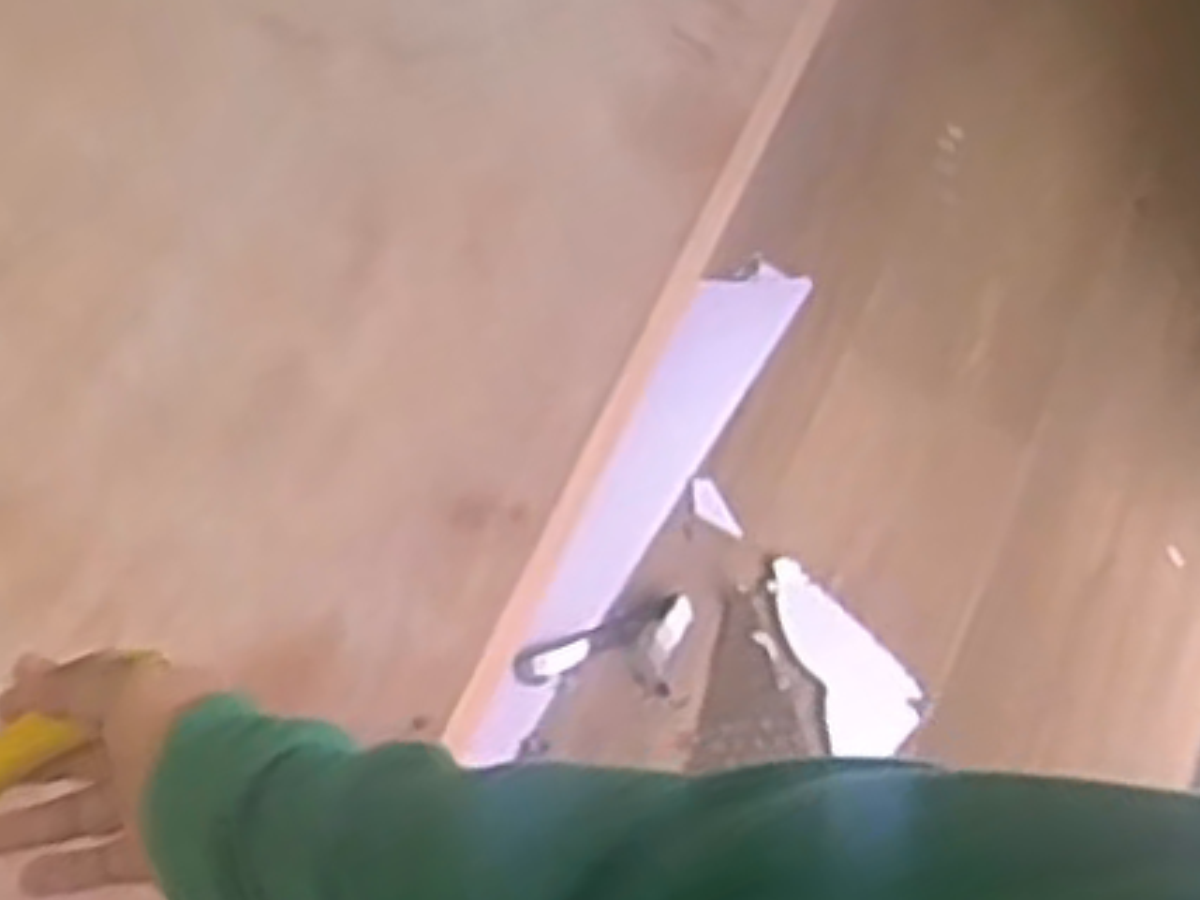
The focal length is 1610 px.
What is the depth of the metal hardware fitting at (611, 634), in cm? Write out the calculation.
Edges: (510, 673), (689, 622)
True size ≈ 15.9 cm
Size in the image = √((689 − 510)² + (673 − 622)²) = 186 px
Depth = focal length × true size ÷ size in the image = 1610 × 15.9 ÷ 186 = 137.6 cm
